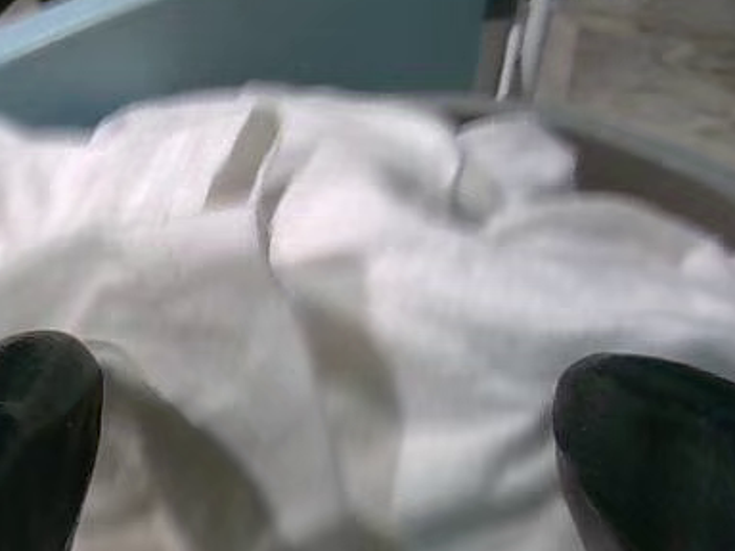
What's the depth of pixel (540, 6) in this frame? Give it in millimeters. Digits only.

773

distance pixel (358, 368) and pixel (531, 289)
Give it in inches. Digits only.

1.1

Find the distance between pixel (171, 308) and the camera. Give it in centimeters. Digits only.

11.2

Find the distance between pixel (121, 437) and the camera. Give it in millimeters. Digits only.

109

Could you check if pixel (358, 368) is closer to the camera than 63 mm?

nope

